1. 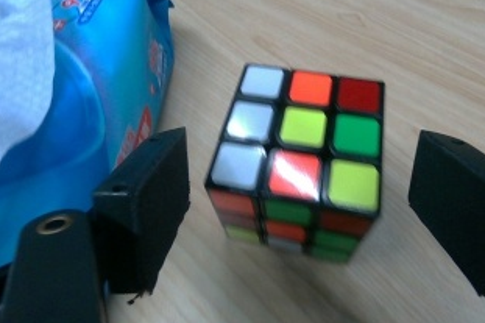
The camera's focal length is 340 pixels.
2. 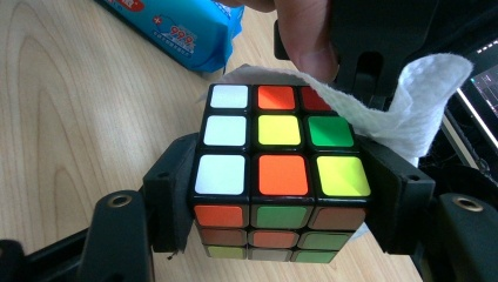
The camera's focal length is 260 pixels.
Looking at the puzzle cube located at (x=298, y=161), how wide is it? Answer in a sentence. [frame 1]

The real-world width of the puzzle cube located at (x=298, y=161) is close to 2.1 inches.

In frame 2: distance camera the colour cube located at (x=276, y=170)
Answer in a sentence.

In camera coordinates, the colour cube located at (x=276, y=170) has a depth of 3.3 inches.

